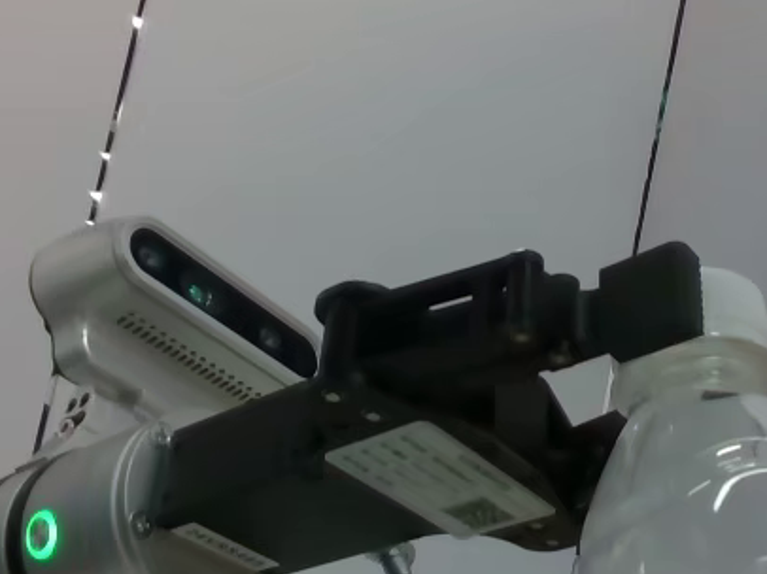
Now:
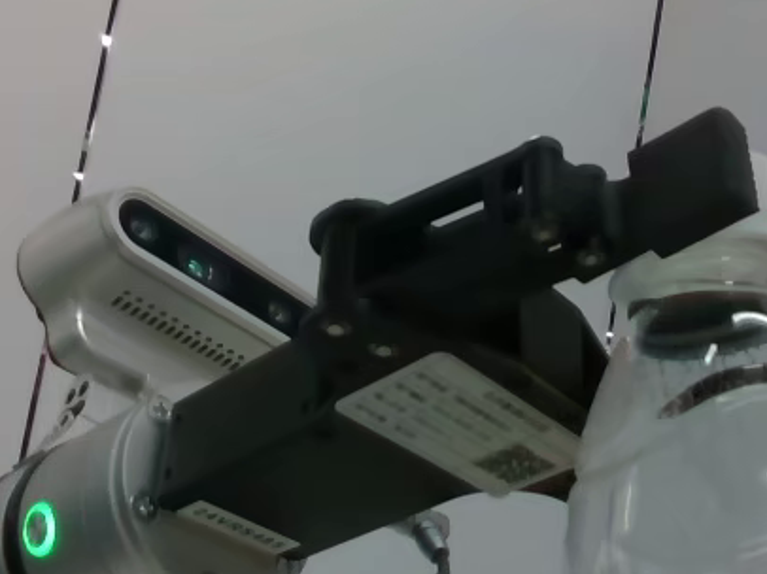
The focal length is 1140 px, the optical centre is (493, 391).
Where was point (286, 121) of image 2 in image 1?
[307, 115]
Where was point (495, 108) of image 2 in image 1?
[514, 108]
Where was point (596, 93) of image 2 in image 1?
[614, 96]
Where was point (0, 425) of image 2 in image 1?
[19, 403]
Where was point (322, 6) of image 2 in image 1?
[347, 2]
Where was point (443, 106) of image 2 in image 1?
[462, 104]
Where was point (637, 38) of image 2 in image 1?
[657, 43]
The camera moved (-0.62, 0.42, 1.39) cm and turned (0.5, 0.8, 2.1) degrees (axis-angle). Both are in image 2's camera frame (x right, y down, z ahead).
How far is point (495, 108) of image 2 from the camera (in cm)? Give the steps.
Match in image 1: (514, 108)
Lens distortion: small
Without the rotation = (514, 108) rotated by (-0.5, -0.8, -2.1) degrees = (488, 118)
Shift in y = 118 - 108 = 10 px
Pixels from centre = 118 - 391 = -273 px
Depth = (focal length * move down - pixels from centre * move ahead) / shift = (1140 * 0.42 - (-273) * 1.39) / 10 = (478.8 - (-379.47)) / 10 = 858.27 / 10 = 85.8 cm
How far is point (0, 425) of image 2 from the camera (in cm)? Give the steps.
Match in image 1: (19, 403)
Lens distortion: small
Without the rotation = (19, 403) rotated by (-0.5, -0.8, -2.1) degrees = (1, 431)
Shift in y = 431 - 425 = 6 px, too small to triangulate
Depth by eye ≈ 72.2 cm
